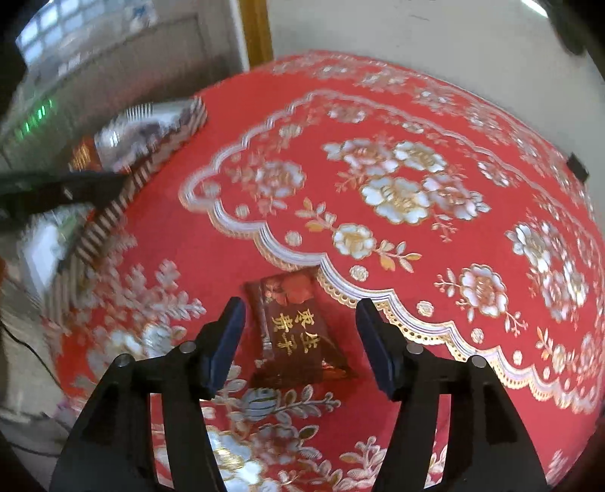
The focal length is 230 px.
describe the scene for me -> A gripper with two black fingers is over a table covered in a red cloth with a floral pattern and a scalloped border. A small dark red-brown wrapped packet lies between the fingers. On the left is a container with striped sides holding some wrapped items, partly blocked by a dark part in the foreground.
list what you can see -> small wrapped packet, floral tablecloth, striped container with wrapped items, black gripper fingers, cable
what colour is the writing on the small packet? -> gold / yellow
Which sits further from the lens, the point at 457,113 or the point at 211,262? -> point at 457,113
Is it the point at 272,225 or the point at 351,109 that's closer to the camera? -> point at 272,225
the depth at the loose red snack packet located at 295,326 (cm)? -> 9.9
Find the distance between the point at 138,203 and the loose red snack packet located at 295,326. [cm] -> 21.6
